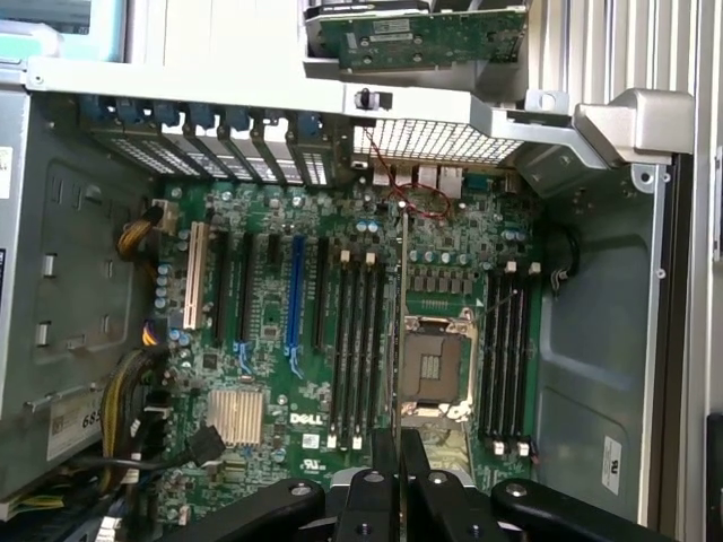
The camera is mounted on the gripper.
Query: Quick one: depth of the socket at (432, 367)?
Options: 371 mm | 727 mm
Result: 371 mm
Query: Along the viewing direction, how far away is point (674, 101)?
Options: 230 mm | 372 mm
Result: 230 mm
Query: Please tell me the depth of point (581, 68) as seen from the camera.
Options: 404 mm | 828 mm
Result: 404 mm
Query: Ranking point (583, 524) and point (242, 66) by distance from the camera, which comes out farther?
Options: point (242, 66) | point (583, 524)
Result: point (242, 66)
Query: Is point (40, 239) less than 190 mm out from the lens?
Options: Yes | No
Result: No
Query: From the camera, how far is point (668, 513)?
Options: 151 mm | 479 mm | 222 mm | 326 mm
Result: 222 mm
